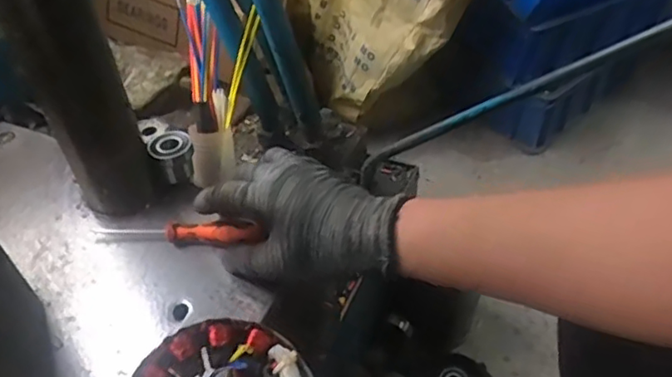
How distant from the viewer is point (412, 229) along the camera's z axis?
41.5 cm

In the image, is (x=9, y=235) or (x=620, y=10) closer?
(x=9, y=235)

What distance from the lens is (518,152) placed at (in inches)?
49.00

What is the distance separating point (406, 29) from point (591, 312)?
0.735m

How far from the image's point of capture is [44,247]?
20.08 inches

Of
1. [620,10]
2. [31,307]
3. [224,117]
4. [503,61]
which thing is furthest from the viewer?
[503,61]

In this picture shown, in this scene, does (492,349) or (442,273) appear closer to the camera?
(442,273)

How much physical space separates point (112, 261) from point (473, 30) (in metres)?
0.930

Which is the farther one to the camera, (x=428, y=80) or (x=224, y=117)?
(x=428, y=80)

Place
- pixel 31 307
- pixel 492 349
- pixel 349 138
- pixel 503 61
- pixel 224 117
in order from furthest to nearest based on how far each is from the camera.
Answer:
pixel 503 61, pixel 492 349, pixel 349 138, pixel 224 117, pixel 31 307

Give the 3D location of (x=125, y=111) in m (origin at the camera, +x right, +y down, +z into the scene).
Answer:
(-0.171, -0.062, 0.485)

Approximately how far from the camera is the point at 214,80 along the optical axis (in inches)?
24.29

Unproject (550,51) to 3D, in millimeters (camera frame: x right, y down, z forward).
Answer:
(436, -279, 1218)

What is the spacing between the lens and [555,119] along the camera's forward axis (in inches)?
49.38

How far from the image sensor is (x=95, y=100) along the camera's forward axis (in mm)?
461

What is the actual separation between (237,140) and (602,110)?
1010 mm

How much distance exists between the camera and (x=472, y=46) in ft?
4.143

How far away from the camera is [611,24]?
1185mm

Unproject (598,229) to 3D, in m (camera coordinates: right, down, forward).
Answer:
(0.167, 0.026, 0.381)

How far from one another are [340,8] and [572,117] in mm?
642

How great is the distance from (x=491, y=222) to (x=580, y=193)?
0.060 meters

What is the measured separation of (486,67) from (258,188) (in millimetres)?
992

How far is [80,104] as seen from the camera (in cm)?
45.4
